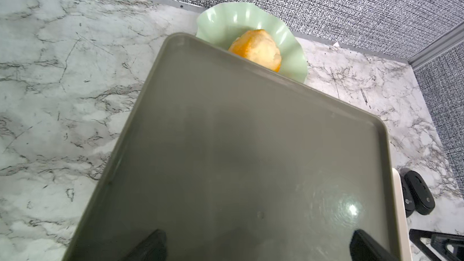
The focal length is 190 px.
**Question:** How far to the left or right of where the gripper is pointing is the green plate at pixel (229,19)? I need it in mm. Digits only. Count left as positive.
**Answer:** 47

**Question:** How far must the end effector move forward until its tips are level with the green plate? I need it in mm. Digits only.
**Answer:** 360

